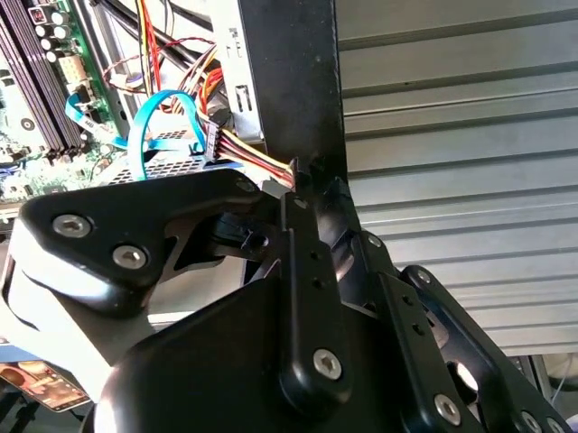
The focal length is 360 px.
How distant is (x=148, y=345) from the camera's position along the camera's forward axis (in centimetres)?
6.2

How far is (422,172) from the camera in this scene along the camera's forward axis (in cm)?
35.4

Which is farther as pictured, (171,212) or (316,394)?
(171,212)

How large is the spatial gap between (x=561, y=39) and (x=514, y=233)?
0.19 meters

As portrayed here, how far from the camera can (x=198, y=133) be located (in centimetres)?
21.9

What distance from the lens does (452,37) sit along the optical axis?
0.29 meters

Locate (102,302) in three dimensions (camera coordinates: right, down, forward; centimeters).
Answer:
(-3.6, 1.7, 6.9)

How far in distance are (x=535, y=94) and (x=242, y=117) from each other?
291 mm

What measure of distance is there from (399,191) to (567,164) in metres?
0.16

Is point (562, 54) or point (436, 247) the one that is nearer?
point (562, 54)

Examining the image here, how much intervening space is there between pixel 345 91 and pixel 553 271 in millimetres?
329

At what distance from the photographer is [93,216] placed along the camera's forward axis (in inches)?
3.04

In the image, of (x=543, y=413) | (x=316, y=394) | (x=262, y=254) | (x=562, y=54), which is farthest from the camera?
(x=562, y=54)

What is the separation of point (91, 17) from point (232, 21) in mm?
215

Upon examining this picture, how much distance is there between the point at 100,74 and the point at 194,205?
272 mm

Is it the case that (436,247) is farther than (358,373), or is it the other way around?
(436,247)

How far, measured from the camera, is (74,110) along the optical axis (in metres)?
0.27

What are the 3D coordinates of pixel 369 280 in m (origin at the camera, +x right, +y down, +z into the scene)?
(0.025, 0.020, 0.107)

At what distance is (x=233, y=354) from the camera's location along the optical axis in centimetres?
6.7

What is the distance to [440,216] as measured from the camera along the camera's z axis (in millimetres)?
379

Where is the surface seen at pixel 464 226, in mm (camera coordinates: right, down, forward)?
(191, 13, 385)

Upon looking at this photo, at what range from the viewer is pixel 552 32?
0.29 metres

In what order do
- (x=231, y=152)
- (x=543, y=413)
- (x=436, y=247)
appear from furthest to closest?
1. (x=436, y=247)
2. (x=231, y=152)
3. (x=543, y=413)
